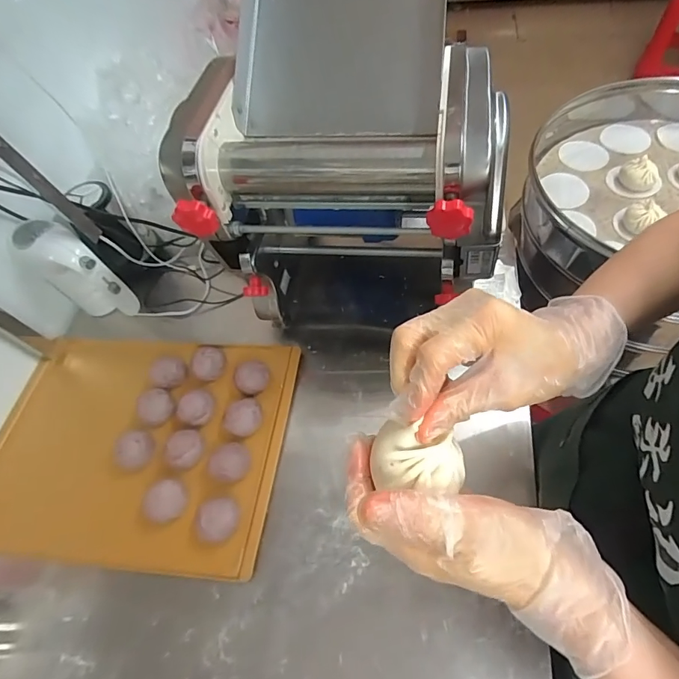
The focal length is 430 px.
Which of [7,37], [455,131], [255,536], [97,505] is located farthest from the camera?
[7,37]

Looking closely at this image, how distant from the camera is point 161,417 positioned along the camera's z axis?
0.688m

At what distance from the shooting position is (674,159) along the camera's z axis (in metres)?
0.758

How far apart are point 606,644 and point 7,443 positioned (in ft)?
2.703

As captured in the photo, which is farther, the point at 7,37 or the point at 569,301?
the point at 7,37

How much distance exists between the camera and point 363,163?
46.4 centimetres

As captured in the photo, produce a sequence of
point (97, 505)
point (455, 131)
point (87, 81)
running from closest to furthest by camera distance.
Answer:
point (455, 131)
point (97, 505)
point (87, 81)

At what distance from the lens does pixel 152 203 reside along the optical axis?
852 millimetres

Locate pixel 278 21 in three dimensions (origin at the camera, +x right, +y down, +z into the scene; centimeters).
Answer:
(-7.9, -43.4, 58.0)

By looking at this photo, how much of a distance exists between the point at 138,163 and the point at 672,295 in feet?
2.683

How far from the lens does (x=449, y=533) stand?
0.704ft

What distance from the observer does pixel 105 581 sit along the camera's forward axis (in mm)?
611

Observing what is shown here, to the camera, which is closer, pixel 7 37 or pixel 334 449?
pixel 334 449

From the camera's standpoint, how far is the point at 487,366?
0.795ft

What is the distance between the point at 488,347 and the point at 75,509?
0.664m

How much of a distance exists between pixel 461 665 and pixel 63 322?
801 millimetres

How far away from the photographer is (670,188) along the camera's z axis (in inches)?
28.59

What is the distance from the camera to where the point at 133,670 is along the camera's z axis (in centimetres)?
55.8

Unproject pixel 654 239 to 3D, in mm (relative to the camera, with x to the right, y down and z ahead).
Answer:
(264, -83, 328)

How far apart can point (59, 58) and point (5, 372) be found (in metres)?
0.574

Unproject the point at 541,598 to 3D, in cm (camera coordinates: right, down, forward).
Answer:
(9.8, 12.4, 20.6)

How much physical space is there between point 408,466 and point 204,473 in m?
0.478

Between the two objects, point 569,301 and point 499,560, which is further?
point 569,301
